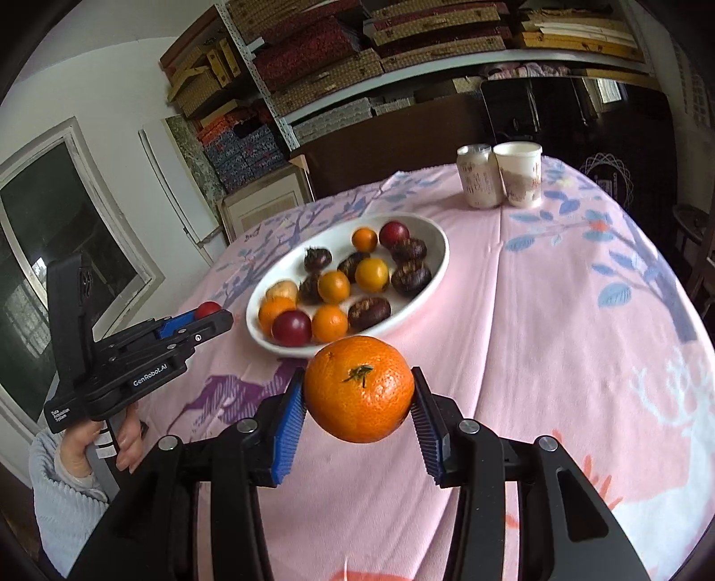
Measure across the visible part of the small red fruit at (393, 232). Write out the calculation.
Physical size: about 3.8 cm
Endpoints: (379, 241), (405, 225)
Size in pixels = sqrt((405 - 379)^2 + (241 - 225)^2) = 31 px
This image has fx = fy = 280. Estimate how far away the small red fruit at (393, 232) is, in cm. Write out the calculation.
Distance = focal length * physical size / size in pixels = 280 * 3.8 / 31 = 34.3 cm
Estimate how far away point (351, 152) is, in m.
1.103
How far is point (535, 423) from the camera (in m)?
0.142
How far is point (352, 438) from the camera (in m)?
0.094
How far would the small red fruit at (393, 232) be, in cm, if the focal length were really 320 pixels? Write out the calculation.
Distance = focal length * physical size / size in pixels = 320 * 3.8 / 31 = 39.2 cm
